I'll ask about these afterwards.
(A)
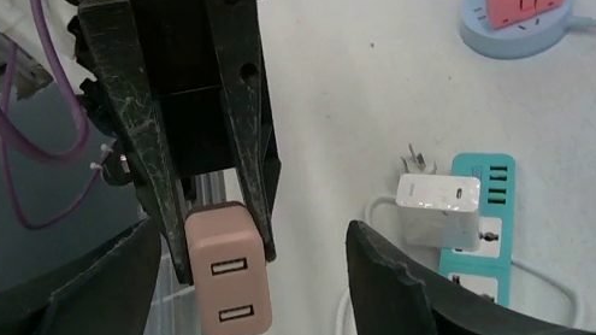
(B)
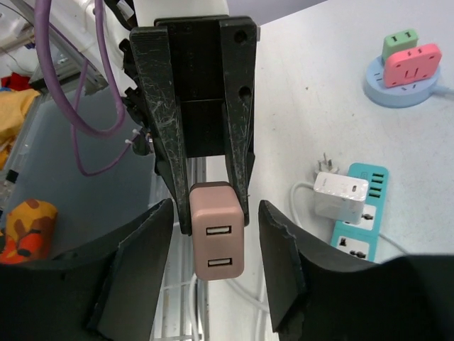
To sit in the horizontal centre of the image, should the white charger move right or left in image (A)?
left
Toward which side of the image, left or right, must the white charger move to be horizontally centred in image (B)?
left
